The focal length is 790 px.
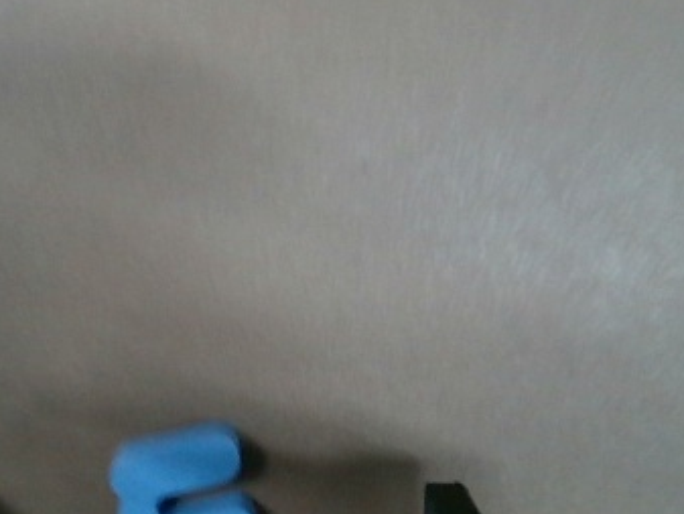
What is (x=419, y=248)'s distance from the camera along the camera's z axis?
153 millimetres

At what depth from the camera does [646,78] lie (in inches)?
6.12

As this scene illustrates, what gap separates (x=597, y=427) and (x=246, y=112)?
0.092m

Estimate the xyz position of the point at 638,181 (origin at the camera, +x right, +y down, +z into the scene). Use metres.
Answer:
(0.056, -0.015, 0.158)

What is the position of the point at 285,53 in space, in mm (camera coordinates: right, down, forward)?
(-11, -38, 144)

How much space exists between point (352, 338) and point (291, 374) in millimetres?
14

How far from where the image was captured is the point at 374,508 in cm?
15.8

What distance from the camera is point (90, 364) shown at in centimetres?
14.6

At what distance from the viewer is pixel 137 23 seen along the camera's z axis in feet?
0.457

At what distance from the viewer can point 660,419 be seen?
16.4 centimetres

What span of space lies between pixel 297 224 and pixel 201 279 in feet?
0.068

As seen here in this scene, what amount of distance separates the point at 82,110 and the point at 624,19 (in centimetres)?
10.4

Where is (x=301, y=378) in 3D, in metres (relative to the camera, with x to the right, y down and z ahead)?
(-0.008, 0.023, 0.152)

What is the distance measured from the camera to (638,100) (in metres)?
0.156

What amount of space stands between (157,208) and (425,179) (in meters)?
0.051

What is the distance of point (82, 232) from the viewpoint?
142mm

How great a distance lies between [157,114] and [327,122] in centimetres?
3.2

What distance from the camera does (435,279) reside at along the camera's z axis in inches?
6.06
